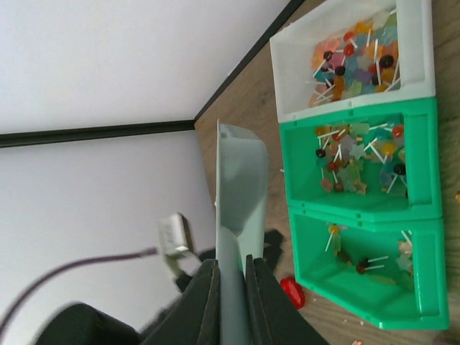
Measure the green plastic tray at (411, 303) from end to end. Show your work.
Real size: about 19.1 cm
Endpoints: (294, 264), (444, 276)
Size in pixels = sqrt((444 - 294)^2 + (276 - 264)^2) = 150 px
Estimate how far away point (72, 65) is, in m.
0.508
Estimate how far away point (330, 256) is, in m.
0.439
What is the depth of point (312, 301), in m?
0.524
